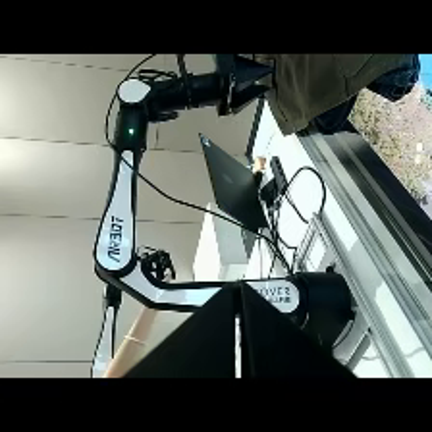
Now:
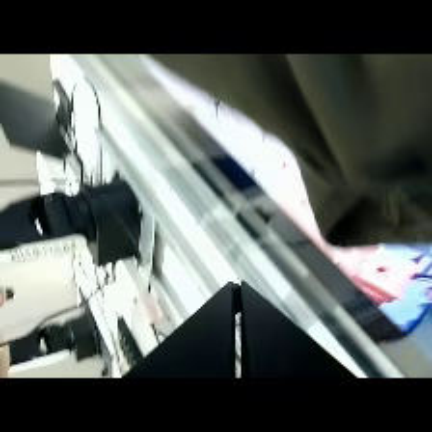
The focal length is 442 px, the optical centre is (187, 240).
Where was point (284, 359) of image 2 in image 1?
on the gripper
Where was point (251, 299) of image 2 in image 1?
on the gripper
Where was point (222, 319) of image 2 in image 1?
on the gripper
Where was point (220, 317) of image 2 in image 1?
on the gripper
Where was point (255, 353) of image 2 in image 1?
on the gripper
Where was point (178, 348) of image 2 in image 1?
on the gripper
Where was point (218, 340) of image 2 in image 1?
on the gripper
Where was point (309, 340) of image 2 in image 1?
on the gripper
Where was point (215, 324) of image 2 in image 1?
on the gripper
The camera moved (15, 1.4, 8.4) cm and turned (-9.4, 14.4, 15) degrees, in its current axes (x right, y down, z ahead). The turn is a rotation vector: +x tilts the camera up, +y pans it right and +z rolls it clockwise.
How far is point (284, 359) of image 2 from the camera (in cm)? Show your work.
Same point in image 1: it moves with the camera, so can't triangulate
Estimated depth ≈ 10.6 cm
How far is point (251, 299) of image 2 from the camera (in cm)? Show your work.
Same point in image 1: it moves with the camera, so can't triangulate
Estimated depth ≈ 14.5 cm
